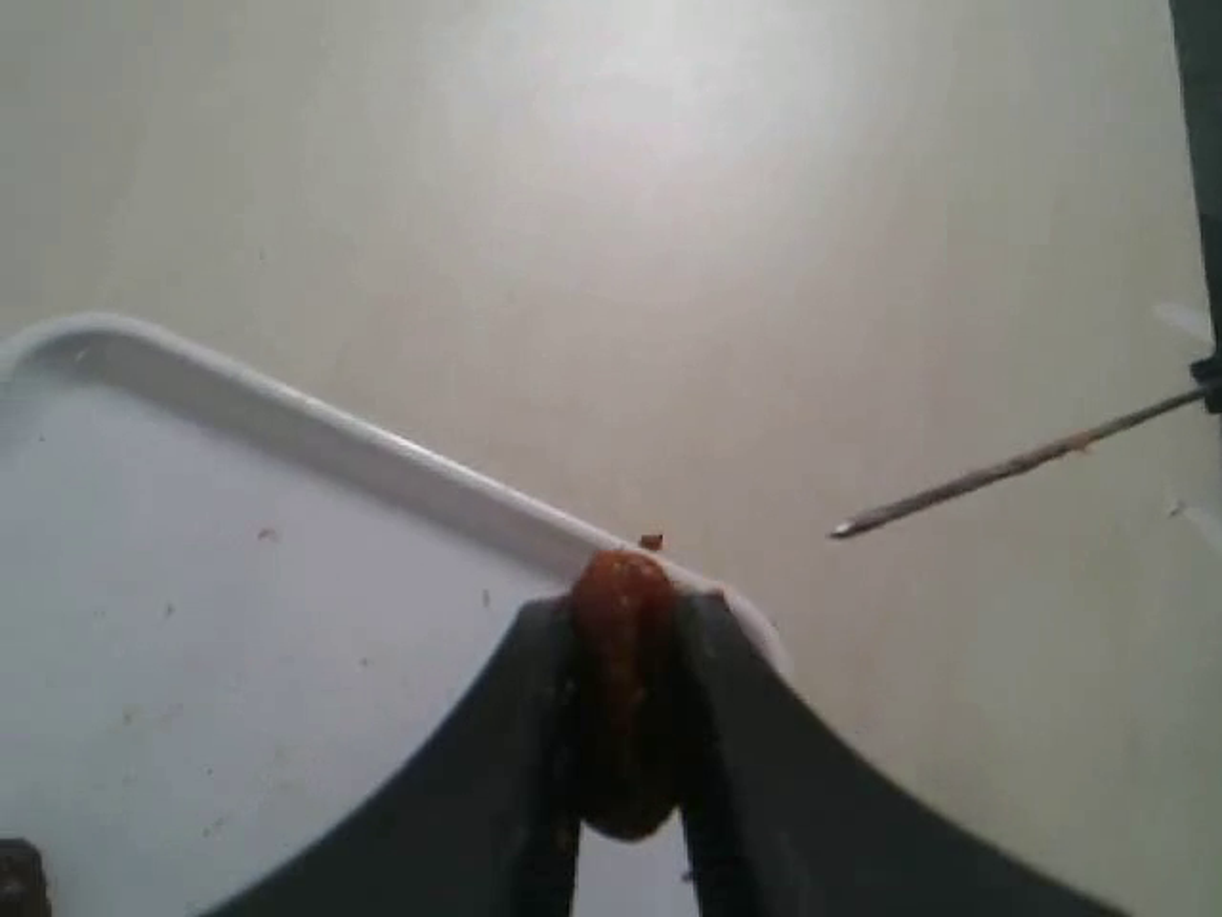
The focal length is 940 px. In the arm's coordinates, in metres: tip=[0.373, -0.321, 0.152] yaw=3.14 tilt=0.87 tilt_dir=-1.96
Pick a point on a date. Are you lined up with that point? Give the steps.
Date: pixel (625, 669)
Spot straight below the gripper: (621, 666)
Error right in the picture: about -0.004 m
Error up in the picture: about -0.002 m
Picture right, in the arm's axes = (cos(yaw), sin(yaw)) = (cos(3.14), sin(3.14)) = (-1.000, 0.002)
Picture up, in the arm's axes = (-sin(yaw), cos(yaw)) = (-0.002, -1.000)
Move = error right * picture right + error up * picture up = -0.004 * (-1.000, 0.002) + (-0.002) * (-0.002, -1.000) = (0.004, 0.002) m
Target = tip + move = (0.373, -0.321) + (0.004, 0.002) = (0.377, -0.319) m
Distance to move = sqrt(0.004^2 + 0.002^2) = 0.004 m
Lined up (within 0.02 m)? 0.004 < 0.02, so yes
